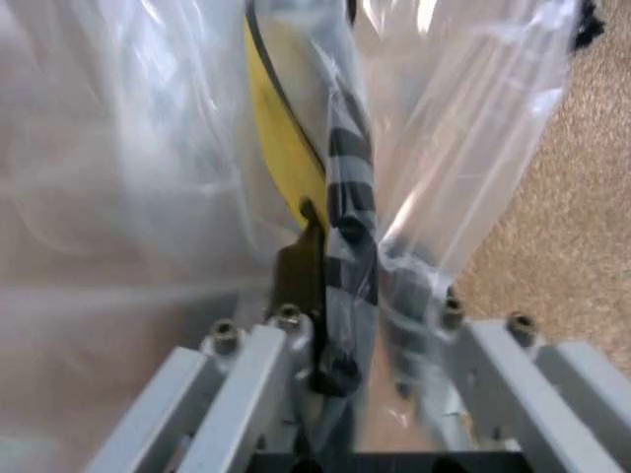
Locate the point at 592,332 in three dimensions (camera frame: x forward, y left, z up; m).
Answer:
(0.261, -0.231, -0.059)

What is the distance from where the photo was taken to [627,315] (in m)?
0.258

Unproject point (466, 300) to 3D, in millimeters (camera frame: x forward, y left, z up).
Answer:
(291, -142, -43)

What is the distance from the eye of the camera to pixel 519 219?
0.300 meters

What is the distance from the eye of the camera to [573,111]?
309 millimetres

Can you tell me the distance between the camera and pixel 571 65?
31.7cm

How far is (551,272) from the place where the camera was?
11.06 inches

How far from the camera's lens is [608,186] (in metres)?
0.288

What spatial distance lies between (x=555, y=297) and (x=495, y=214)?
72 millimetres

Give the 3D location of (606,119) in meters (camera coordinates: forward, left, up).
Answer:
(0.300, -0.280, 0.084)

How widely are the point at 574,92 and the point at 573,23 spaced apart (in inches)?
2.17

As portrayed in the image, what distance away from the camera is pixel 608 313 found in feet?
0.857

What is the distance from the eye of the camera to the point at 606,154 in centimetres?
29.4

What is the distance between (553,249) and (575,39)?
0.548 feet

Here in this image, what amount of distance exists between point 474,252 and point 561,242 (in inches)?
2.90

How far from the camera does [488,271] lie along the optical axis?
0.294 metres

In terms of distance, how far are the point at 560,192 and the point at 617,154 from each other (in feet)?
0.183

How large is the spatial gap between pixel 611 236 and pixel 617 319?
5.6 cm
